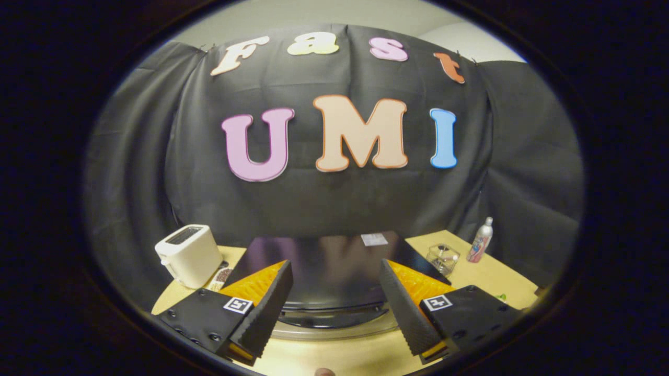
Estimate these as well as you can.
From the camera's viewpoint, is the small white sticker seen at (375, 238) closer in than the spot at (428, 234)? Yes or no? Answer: Yes
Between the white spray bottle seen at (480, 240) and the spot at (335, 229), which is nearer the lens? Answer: Between the spot at (335, 229) and the white spray bottle seen at (480, 240), the lens is nearest to the white spray bottle seen at (480, 240).
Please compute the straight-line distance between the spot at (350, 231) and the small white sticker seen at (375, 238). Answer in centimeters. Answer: Going straight from the spot at (350, 231) to the small white sticker seen at (375, 238) covers 35cm.
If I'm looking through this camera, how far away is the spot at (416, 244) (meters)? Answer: Seen from the camera, the spot at (416, 244) lies at a depth of 0.66m.
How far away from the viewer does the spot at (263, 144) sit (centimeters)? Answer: In camera coordinates, the spot at (263, 144) has a depth of 55cm.
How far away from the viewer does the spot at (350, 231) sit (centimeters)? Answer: Along the camera's viewing axis, the spot at (350, 231) is 69cm out.
